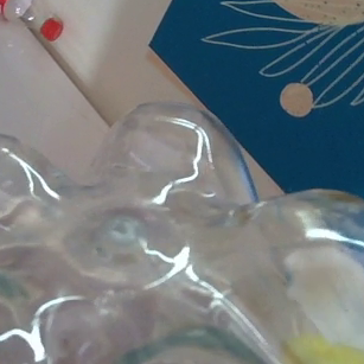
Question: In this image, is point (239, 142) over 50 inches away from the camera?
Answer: No.

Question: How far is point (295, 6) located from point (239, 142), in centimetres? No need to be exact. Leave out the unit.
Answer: 16

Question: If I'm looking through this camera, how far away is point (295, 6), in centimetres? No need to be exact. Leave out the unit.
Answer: 46

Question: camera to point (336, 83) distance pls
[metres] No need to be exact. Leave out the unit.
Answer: 0.47

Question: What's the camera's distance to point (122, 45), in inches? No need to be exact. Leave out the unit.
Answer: 25

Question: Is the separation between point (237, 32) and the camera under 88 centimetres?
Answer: Yes.

